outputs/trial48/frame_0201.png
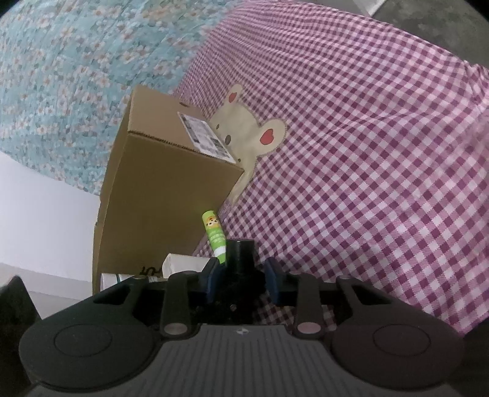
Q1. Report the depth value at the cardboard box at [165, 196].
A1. Roughly 0.188 m.

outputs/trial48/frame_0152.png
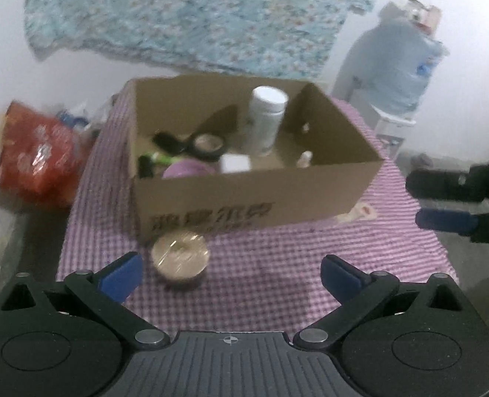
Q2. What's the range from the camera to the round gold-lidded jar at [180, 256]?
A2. Roughly 0.256 m.

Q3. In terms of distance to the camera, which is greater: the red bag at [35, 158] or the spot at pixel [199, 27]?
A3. The spot at pixel [199, 27].

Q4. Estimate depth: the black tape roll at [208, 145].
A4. Roughly 0.421 m.

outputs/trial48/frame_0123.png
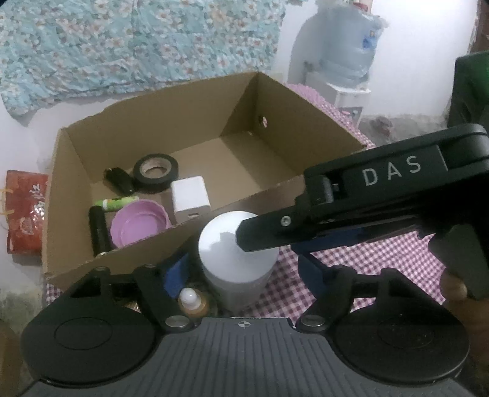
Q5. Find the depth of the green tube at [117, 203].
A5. Roughly 0.253 m.

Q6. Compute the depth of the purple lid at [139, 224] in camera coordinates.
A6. Roughly 0.245 m.

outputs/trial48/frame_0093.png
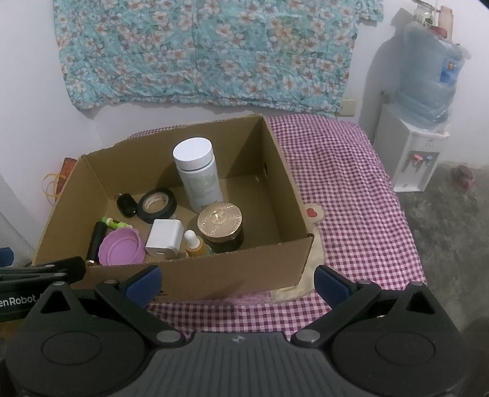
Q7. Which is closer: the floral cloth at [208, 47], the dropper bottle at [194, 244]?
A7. The dropper bottle.

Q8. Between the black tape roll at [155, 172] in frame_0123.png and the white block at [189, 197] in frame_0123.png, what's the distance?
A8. Roughly 0.089 m.

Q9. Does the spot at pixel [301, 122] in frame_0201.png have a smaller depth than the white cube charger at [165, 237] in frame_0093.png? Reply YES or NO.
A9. YES.

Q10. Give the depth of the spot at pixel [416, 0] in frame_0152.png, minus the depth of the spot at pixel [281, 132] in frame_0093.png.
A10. 0.271 m.

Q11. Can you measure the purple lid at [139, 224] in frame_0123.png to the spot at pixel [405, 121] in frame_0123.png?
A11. Roughly 1.975 m.

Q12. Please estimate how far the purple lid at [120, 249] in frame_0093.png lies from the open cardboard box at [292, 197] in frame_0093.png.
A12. Roughly 0.246 m.

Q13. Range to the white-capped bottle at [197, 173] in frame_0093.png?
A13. Roughly 0.283 m.

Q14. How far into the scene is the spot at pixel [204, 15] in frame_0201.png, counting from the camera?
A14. Roughly 0.628 m.

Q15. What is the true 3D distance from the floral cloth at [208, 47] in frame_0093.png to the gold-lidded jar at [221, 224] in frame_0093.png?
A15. Roughly 0.751 m.

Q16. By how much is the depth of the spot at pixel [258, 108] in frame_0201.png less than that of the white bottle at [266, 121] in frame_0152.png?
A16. 0.171 m.

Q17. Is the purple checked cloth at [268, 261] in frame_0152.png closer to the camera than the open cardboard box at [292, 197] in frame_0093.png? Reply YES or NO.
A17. NO.

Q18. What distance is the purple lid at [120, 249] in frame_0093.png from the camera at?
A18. Roughly 0.304 m.

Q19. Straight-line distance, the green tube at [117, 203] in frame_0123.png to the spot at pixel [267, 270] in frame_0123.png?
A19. Roughly 0.217 m.

